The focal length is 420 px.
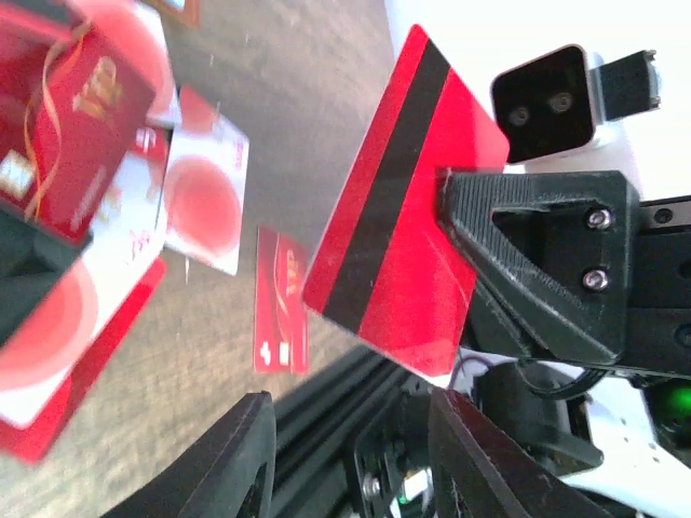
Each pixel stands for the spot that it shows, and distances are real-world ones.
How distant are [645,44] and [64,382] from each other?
2.264 feet

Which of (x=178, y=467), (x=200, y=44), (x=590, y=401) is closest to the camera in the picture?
(x=178, y=467)

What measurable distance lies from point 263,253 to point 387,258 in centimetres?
16.3

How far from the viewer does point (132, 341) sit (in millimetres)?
166

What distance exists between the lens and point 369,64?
50.0 cm

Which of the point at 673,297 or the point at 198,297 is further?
the point at 198,297

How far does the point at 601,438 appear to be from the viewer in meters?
0.308

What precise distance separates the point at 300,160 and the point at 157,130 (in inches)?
5.17

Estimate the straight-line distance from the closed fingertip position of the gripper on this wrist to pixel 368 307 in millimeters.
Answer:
25

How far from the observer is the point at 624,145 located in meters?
0.170

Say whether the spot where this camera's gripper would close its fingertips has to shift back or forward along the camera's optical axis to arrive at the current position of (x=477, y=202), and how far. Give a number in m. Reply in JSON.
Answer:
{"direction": "forward", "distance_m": 0.020}

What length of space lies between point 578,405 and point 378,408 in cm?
15.1

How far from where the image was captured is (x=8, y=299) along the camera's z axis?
0.128 metres

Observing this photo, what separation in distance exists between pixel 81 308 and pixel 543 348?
0.536 feet

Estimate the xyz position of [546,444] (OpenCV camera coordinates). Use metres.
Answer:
(0.133, 0.122, 0.283)

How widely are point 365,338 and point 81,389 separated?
0.111 metres

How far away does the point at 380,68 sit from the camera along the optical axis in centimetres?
54.0

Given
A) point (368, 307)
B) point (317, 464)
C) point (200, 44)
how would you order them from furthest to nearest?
1. point (317, 464)
2. point (200, 44)
3. point (368, 307)

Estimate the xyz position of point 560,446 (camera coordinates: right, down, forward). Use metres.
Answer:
(0.143, 0.125, 0.285)

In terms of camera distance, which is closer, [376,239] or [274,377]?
[376,239]

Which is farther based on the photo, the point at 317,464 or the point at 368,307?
the point at 317,464

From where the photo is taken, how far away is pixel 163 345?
0.586 feet

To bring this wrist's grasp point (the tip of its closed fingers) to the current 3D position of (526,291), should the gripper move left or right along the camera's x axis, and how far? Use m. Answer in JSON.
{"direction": "right", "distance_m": 0.050}

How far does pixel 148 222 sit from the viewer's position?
180 millimetres

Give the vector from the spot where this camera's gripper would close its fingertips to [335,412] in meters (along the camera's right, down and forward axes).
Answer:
(-0.011, 0.071, 0.202)

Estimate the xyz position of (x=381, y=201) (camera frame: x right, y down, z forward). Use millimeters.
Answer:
(8, -15, 103)

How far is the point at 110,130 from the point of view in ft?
0.548
